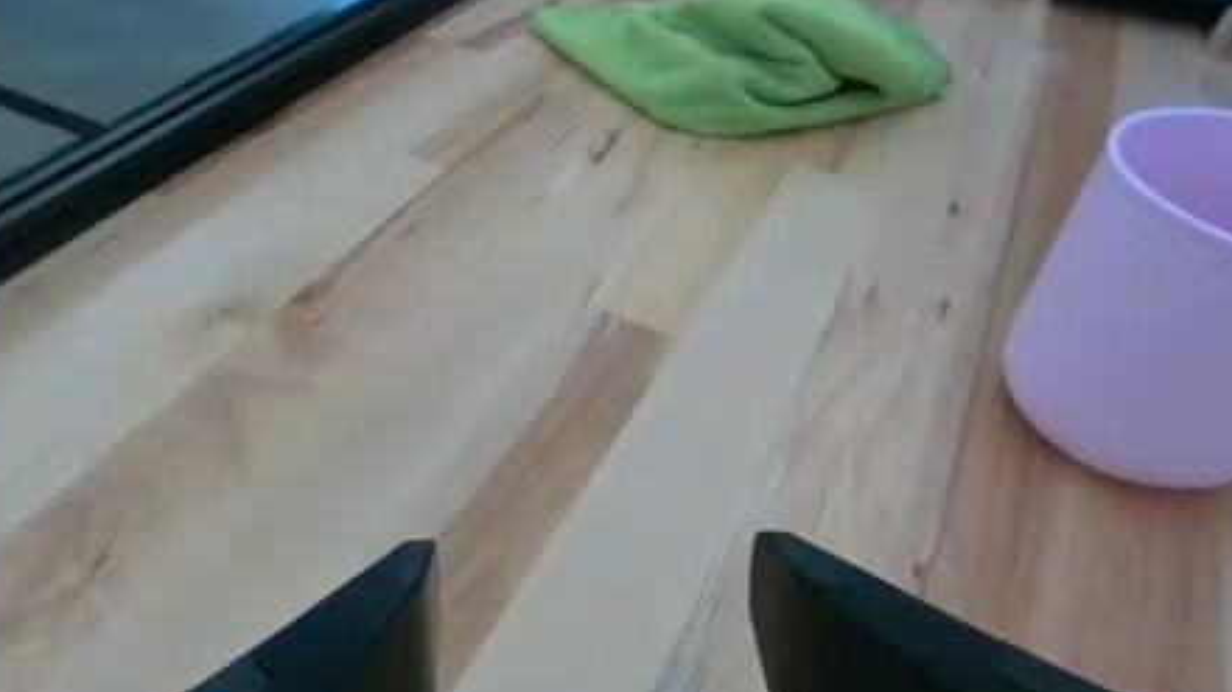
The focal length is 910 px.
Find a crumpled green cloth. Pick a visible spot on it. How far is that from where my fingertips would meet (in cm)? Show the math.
Where the fingertips would meet: pixel (591, 576), depth ≈ 11.0 cm
Crumpled green cloth: pixel (749, 51), depth ≈ 42.6 cm
Forward = object depth - fingertip depth = 42.6 - 11.0 = 31.6 cm
Right of the fingertips ≈ 10.4 cm
Down from the fingertips ≈ -19.2 cm
Distance = sqrt(forward^2 + right^2 + down^2) = sqrt(31.6^2 + 10.4^2 + (-19.2)^2) = 38.4 cm
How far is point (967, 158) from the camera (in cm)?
43.4
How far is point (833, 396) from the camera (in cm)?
30.9
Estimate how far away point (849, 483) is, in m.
0.281
